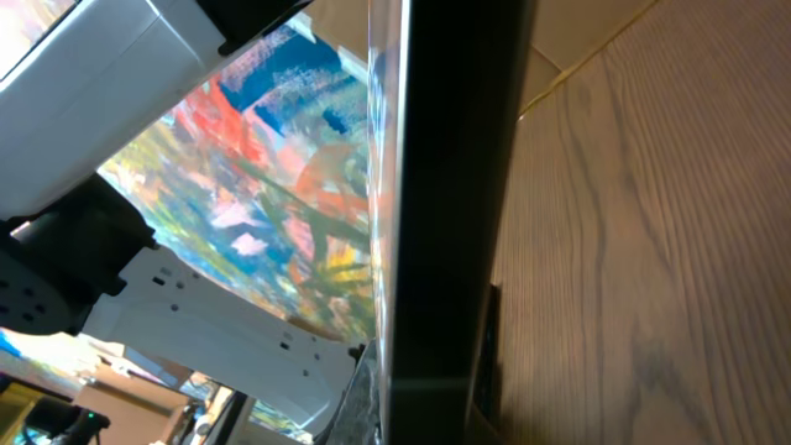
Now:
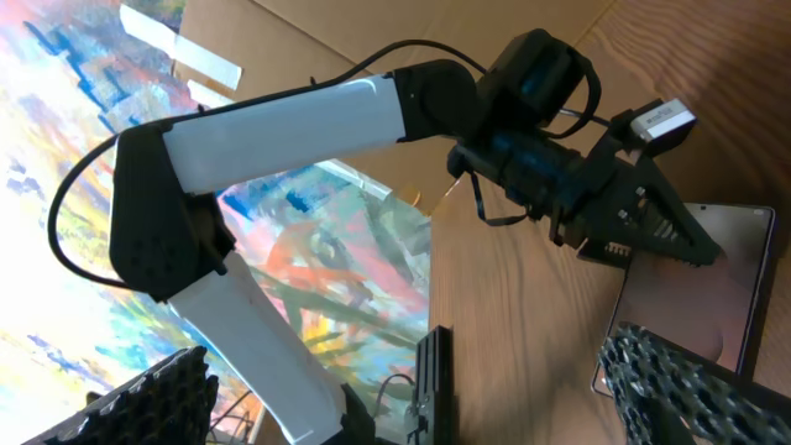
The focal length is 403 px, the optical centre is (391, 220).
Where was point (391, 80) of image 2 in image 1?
moved
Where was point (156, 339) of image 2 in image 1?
[182, 247]
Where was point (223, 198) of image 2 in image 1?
[253, 108]
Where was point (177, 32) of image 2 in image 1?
out of view
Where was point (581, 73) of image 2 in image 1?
moved
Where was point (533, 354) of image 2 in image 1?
[612, 339]
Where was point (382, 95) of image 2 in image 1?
moved
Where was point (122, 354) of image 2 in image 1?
hidden
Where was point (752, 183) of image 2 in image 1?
out of view
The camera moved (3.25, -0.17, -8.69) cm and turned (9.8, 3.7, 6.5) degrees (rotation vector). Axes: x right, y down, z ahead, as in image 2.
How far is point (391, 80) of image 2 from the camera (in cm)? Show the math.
Match in image 1: it moved, so can't triangulate
Estimated depth ~ 30.8 cm
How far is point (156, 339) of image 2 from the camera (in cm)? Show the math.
Match in image 1: (182, 247)
Lens distortion: small
With the camera's turn undone = (182, 247) rotated by (-9.8, -3.7, -6.5) degrees = (149, 347)
Disparity in y = 347 - 339 = 8 px, too small to triangulate
Estimated depth ~ 138.5 cm
